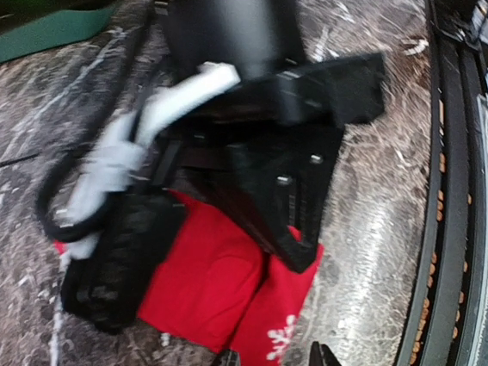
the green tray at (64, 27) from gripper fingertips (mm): 371
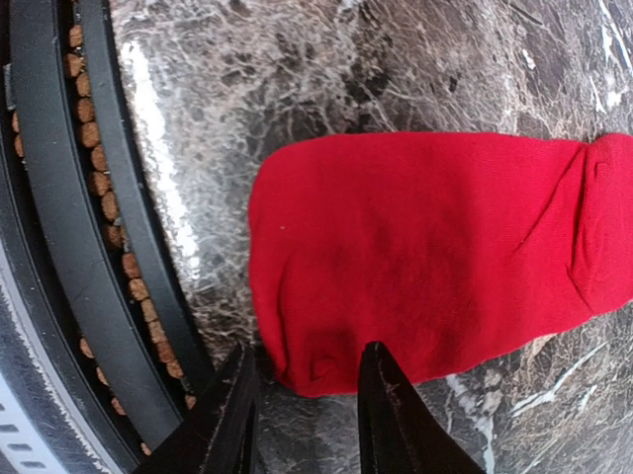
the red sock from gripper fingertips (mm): 52
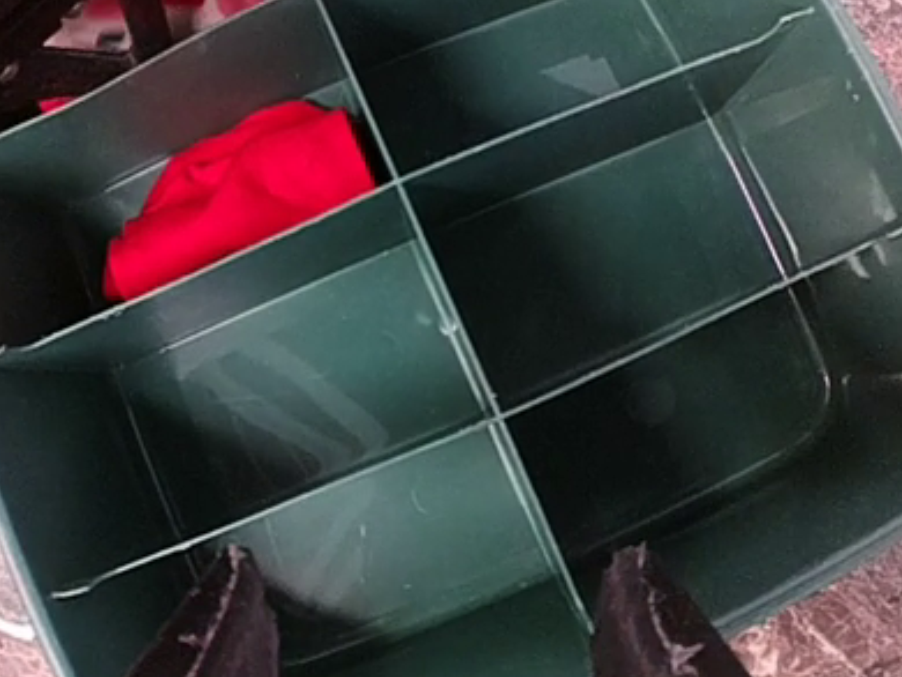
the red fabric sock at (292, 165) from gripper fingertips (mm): 155
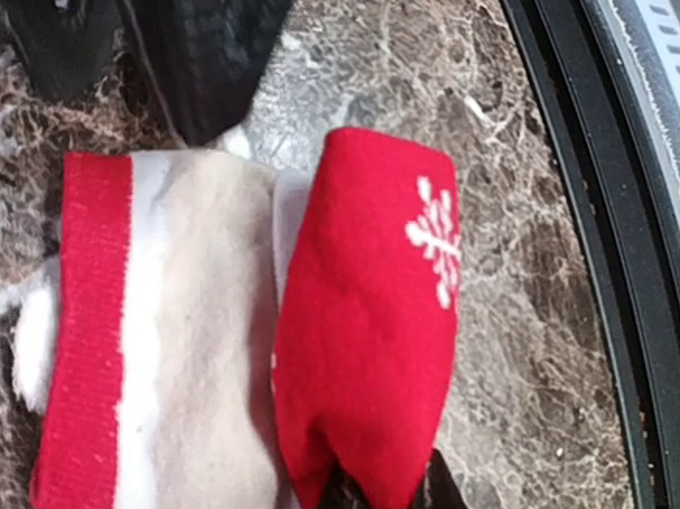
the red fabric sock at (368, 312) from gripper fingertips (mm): 33
